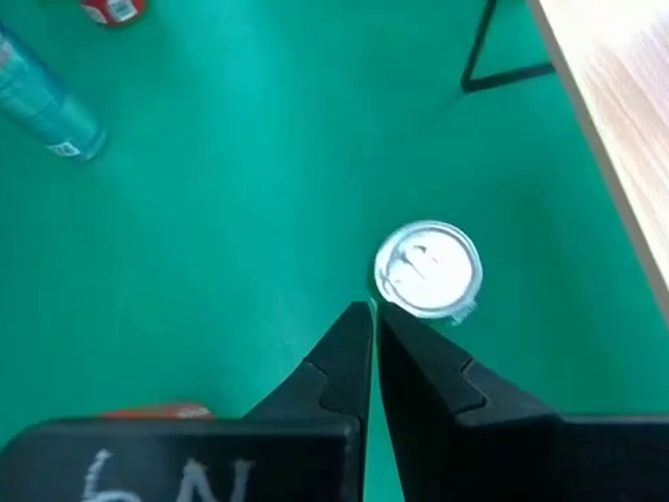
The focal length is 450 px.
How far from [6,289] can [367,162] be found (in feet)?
1.087

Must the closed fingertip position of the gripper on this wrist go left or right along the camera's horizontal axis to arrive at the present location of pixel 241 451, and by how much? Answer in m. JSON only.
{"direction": "left", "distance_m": 0.018}

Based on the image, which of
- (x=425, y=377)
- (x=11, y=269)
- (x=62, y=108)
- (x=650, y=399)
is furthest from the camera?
(x=11, y=269)

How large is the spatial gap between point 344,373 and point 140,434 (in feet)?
0.131

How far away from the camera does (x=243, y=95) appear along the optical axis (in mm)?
419

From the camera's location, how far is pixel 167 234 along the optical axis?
15.36 inches

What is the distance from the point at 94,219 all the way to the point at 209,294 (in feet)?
0.427

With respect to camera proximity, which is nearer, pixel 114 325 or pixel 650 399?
pixel 650 399

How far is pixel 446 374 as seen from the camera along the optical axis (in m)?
0.069

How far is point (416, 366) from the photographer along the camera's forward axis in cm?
7.2

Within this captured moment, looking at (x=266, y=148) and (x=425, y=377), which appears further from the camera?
(x=266, y=148)

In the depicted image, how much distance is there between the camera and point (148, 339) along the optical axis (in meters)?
0.368

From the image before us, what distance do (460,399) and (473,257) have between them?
18.8 cm

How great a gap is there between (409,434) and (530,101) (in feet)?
1.281

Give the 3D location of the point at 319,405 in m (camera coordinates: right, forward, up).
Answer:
(-0.002, 0.061, -0.021)

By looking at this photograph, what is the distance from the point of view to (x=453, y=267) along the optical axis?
0.239 meters

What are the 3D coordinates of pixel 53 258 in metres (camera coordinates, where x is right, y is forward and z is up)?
(-0.245, 0.393, -0.007)

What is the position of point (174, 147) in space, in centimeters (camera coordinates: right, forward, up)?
(-14.5, 41.1, 9.5)

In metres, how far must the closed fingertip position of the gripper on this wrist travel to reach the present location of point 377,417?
0.256

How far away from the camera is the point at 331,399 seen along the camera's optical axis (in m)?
0.062

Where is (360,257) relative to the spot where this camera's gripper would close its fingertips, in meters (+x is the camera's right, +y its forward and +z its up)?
(0.010, 0.262, 0.012)

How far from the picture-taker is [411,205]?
1.242ft

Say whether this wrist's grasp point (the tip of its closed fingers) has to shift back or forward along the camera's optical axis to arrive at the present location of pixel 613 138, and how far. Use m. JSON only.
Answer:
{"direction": "forward", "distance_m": 0.117}

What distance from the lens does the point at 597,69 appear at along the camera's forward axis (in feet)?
0.775

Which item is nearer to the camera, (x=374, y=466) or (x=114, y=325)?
(x=374, y=466)

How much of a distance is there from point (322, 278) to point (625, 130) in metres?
0.229

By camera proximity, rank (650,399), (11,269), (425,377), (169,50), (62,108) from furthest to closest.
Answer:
1. (169,50)
2. (11,269)
3. (62,108)
4. (650,399)
5. (425,377)
